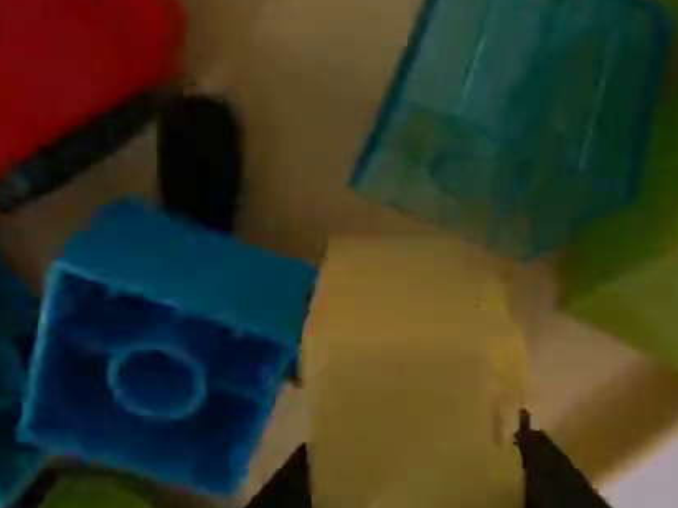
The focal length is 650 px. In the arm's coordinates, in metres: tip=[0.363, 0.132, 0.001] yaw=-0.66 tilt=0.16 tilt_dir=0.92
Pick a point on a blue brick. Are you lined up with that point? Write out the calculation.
Blue brick: pixel (160, 345)
Spot straight below the gripper: (424, 470)
Error right in the image ~ -0.036 m
Error up in the image ~ 0.022 m
Image right, in the arm's axes = (cos(yaw), sin(yaw)) = (cos(-0.66), sin(-0.66)) = (0.790, -0.613)
Image up, in the arm's axes = (-sin(yaw), cos(yaw)) = (0.613, 0.790)
Move = error right * image right + error up * image up = -0.036 * (0.790, -0.613) + 0.022 * (0.613, 0.790) = (-0.015, 0.039) m
New position = tip + move = (0.363, 0.132) + (-0.015, 0.039) = (0.348, 0.171) m
Length of the move = sqrt((-0.015)**2 + 0.039**2) = 0.042 m
Lined up (within 0.02 m)? 0.042 >= 0.02, so no
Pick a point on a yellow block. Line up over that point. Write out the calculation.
Yellow block: pixel (418, 388)
Spot straight below the gripper: (424, 470)
Error right in the image ~ -0.001 m
Error up in the image ~ 0.026 m
Image right, in the arm's axes = (cos(yaw), sin(yaw)) = (cos(-0.66), sin(-0.66)) = (0.790, -0.613)
Image up, in the arm's axes = (-sin(yaw), cos(yaw)) = (0.613, 0.790)
Move = error right * image right + error up * image up = -0.001 * (0.790, -0.613) + 0.026 * (0.613, 0.790) = (0.015, 0.021) m
New position = tip + move = (0.363, 0.132) + (0.015, 0.021) = (0.378, 0.153) m
Length of the move = sqrt(0.015**2 + 0.021**2) = 0.026 m
Lined up to begin with (within 0.02 m)? 0.026 >= 0.02, so no
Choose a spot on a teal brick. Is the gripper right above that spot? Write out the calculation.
Teal brick: pixel (513, 83)
Spot straight below the gripper: (424, 470)
Error right in the image ~ 0.011 m
Error up in the image ~ 0.056 m
Image right, in the arm's axes = (cos(yaw), sin(yaw)) = (cos(-0.66), sin(-0.66)) = (0.790, -0.613)
Image up, in the arm's axes = (-sin(yaw), cos(yaw)) = (0.613, 0.790)
Move = error right * image right + error up * image up = 0.011 * (0.790, -0.613) + 0.056 * (0.613, 0.790) = (0.043, 0.037) m
New position = tip + move = (0.363, 0.132) + (0.043, 0.037) = (0.406, 0.169) m
Length of the move = sqrt(0.043**2 + 0.037**2) = 0.057 m
Lined up (within 0.02 m)? 0.057 >= 0.02, so no
